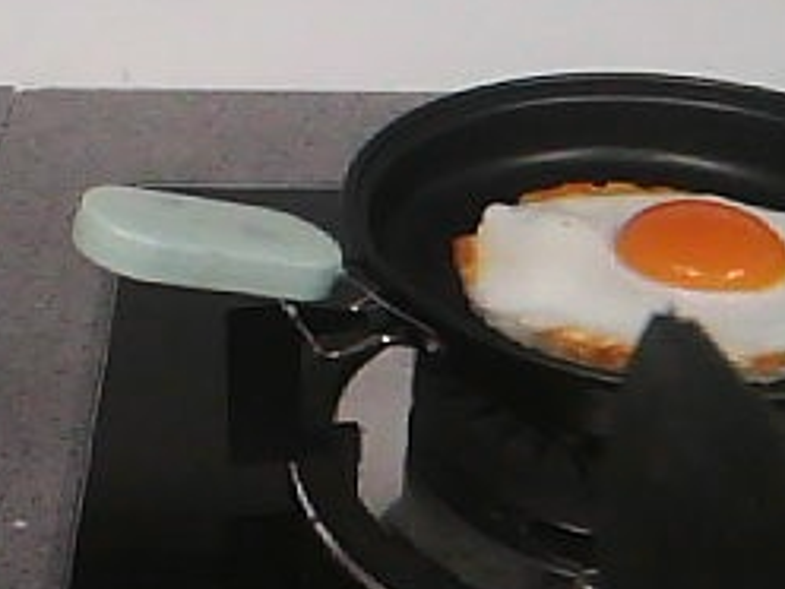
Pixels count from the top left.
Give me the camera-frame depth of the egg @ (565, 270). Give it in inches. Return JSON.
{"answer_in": 15.8}
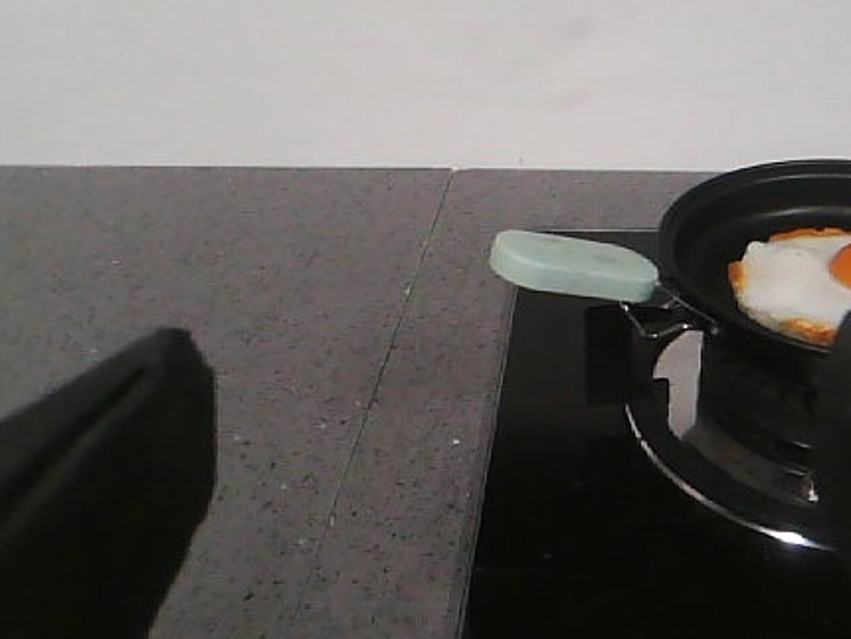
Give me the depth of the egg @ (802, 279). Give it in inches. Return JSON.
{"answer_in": 15.8}
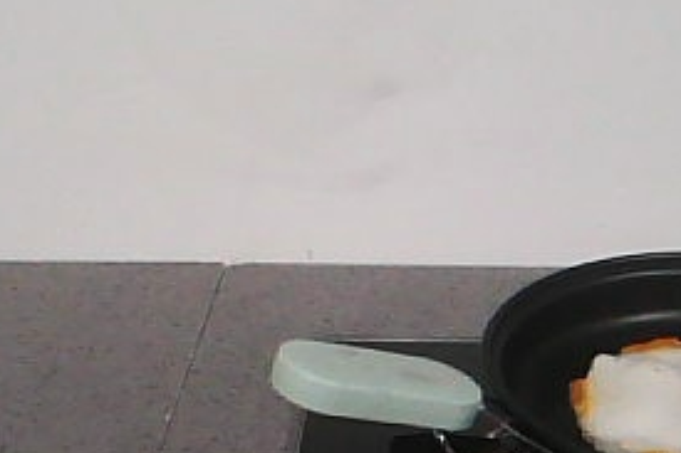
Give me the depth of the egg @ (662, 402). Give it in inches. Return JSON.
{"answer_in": 15.8}
